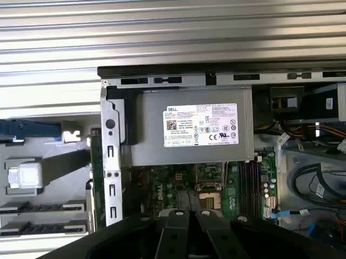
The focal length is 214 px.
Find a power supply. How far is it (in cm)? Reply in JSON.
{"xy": [190, 129], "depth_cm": 22.3}
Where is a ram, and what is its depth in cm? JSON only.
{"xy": [256, 189], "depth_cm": 36.3}
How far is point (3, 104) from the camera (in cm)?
37.6
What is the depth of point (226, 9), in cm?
37.2
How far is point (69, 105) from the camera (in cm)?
37.7
